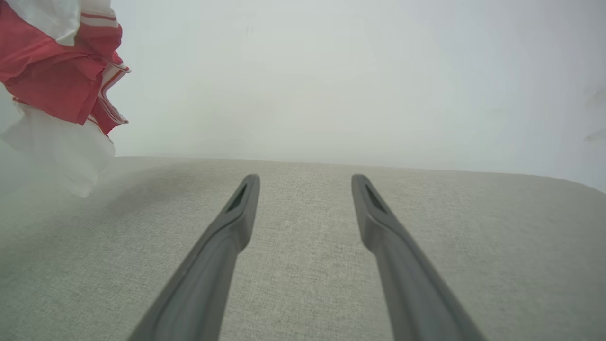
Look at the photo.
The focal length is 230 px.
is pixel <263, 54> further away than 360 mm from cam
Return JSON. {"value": true}
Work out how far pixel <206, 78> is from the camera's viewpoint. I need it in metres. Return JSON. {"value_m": 0.594}
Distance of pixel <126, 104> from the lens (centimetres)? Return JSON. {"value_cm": 69.4}
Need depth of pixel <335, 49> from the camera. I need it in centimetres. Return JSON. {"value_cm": 49.3}
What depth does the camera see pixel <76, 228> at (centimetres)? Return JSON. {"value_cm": 30.4}
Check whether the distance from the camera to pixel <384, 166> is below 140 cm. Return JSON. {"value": true}
